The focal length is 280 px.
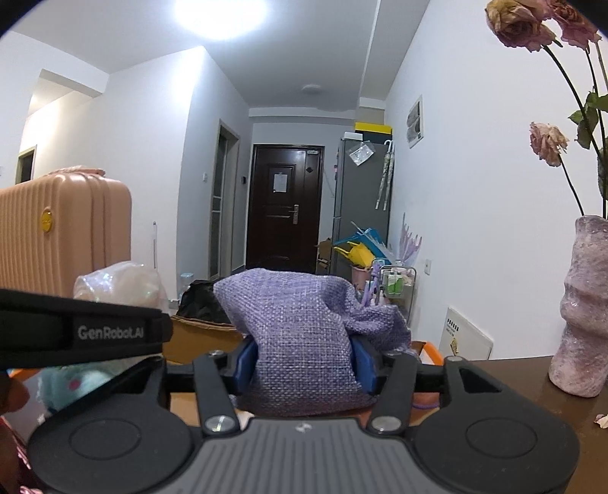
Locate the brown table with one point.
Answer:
[524,387]

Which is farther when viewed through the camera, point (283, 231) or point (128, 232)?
point (283, 231)

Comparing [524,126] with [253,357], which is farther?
[524,126]

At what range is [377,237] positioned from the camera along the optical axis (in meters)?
2.319

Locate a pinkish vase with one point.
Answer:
(581, 308)

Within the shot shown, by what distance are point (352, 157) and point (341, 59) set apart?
117.1 cm

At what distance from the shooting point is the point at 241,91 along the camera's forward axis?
10.774 feet

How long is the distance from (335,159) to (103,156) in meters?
3.306

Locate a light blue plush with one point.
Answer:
(76, 380)

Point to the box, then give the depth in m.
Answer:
[201,334], 0.288 m

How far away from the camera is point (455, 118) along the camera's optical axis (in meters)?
1.121

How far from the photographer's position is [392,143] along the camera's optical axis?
8.321 ft

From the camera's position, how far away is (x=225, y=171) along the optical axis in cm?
364.8

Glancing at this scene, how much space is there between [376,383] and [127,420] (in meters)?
0.078

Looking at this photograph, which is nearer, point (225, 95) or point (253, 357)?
point (253, 357)

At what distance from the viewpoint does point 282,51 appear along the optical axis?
2270 millimetres

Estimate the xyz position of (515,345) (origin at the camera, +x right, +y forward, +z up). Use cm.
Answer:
(63.7, 66.5, -21.5)

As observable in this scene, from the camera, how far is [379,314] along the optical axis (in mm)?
134

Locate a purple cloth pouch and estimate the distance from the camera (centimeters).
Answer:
[304,326], 12.1 centimeters

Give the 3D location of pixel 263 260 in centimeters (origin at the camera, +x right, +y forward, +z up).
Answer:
(-67.3, 460.1, 21.8)

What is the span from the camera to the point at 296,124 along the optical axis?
13.408ft

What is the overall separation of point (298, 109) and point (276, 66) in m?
1.300
